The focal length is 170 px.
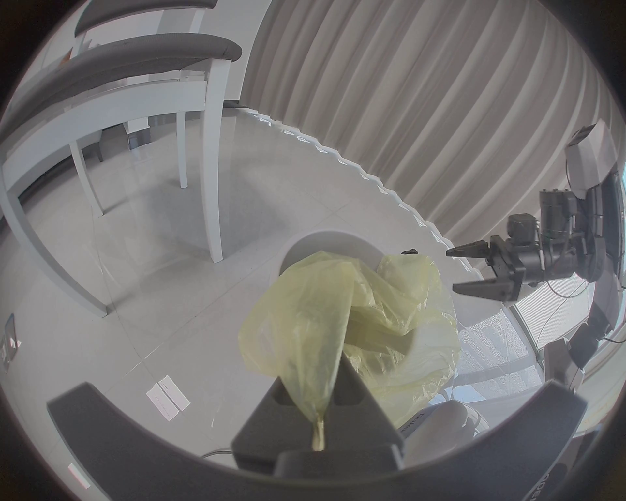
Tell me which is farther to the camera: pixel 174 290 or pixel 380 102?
pixel 380 102

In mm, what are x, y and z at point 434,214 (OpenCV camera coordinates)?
(901, -274, 1070)

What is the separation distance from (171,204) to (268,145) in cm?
79.8

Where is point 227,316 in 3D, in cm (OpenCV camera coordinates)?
(-19.8, 15.4, 35.7)

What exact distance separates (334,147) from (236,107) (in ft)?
4.44

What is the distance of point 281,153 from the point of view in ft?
3.26

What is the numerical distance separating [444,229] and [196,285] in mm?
1490

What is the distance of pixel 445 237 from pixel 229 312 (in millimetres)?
1444

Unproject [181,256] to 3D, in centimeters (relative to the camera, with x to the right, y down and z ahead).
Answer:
(-36.0, 1.4, 39.5)

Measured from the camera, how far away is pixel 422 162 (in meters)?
0.96

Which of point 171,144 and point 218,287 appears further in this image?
point 171,144

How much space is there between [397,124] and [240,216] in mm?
1196

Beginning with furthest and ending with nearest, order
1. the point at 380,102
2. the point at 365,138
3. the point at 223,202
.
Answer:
the point at 365,138
the point at 380,102
the point at 223,202

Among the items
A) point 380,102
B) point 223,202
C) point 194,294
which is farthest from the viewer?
point 380,102

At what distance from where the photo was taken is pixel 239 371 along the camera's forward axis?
11.65 inches

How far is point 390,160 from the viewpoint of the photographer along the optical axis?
3.669 feet

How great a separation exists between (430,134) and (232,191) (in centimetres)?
125.1

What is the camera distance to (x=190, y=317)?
0.32 m

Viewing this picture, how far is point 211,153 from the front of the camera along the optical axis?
0.22 meters

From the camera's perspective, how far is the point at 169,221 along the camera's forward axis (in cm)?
43.7

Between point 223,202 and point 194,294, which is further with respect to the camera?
point 223,202

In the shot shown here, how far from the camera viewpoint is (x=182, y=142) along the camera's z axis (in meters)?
0.41

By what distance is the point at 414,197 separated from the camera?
111.9cm
